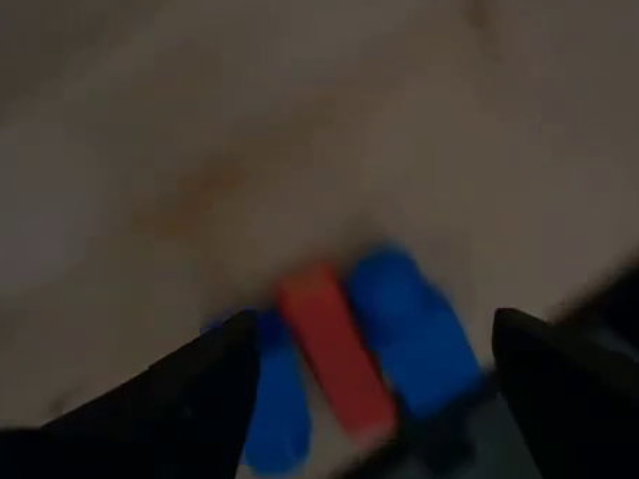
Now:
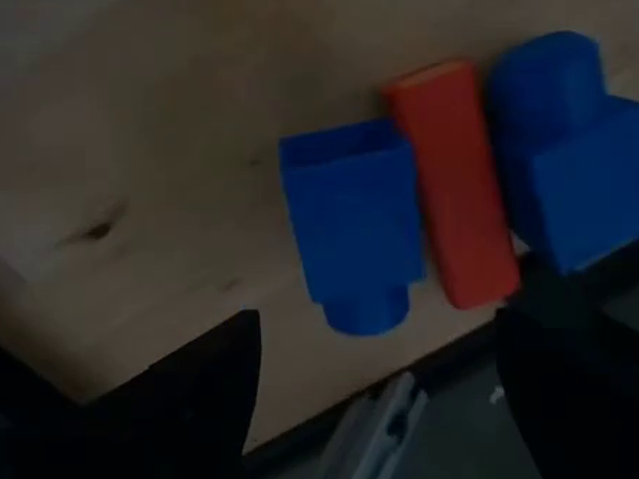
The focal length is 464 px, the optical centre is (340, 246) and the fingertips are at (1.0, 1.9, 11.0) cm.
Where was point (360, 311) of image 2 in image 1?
[274, 454]
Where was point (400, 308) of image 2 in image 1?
[302, 449]
